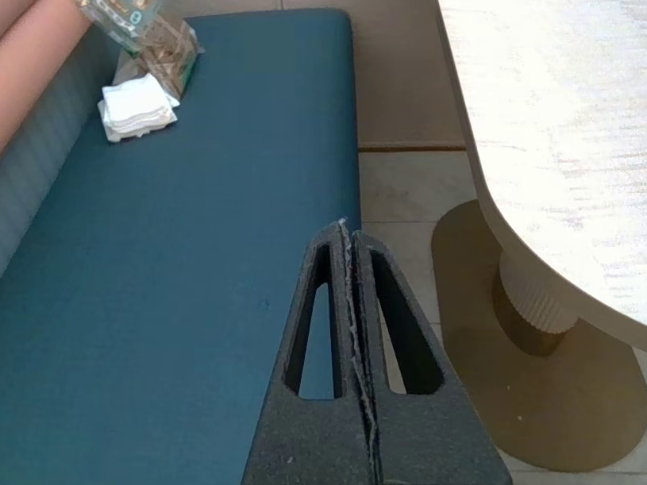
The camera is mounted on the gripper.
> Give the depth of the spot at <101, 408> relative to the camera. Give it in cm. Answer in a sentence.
Seen from the camera, the spot at <101, 408> lies at a depth of 51.9 centimeters.
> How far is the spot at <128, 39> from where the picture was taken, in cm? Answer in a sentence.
From where the picture was taken, the spot at <128, 39> is about 90.3 centimeters away.
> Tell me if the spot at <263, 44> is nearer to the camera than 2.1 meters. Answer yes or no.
Yes.
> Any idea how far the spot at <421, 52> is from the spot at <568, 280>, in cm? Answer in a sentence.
Taking depth into account, the spot at <421, 52> and the spot at <568, 280> are 112.3 centimeters apart.
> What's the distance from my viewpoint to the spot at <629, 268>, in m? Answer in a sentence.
The spot at <629, 268> is at a depth of 0.312 meters.
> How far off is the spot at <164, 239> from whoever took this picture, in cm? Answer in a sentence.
The spot at <164, 239> lies at roughly 68.1 centimeters from the camera.
